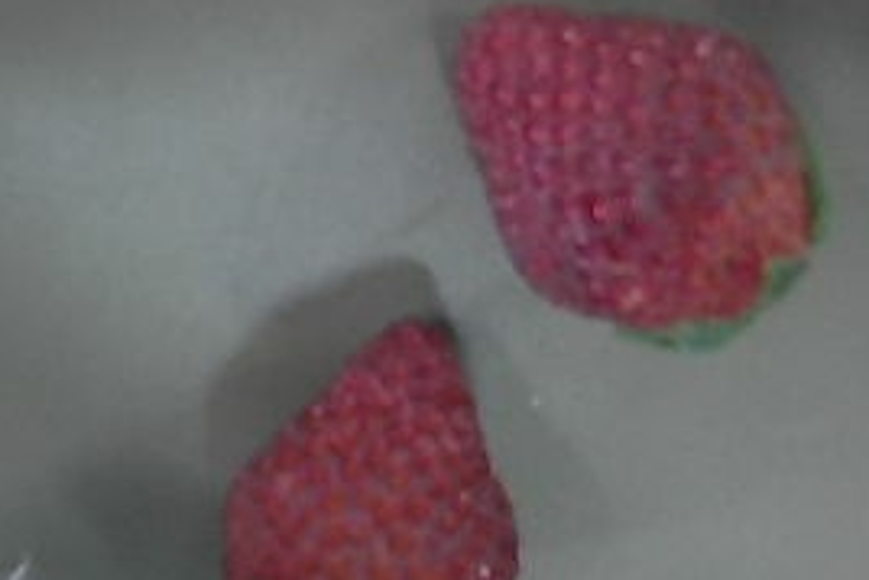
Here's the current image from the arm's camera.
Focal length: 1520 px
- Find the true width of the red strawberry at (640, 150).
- 3 centimetres.
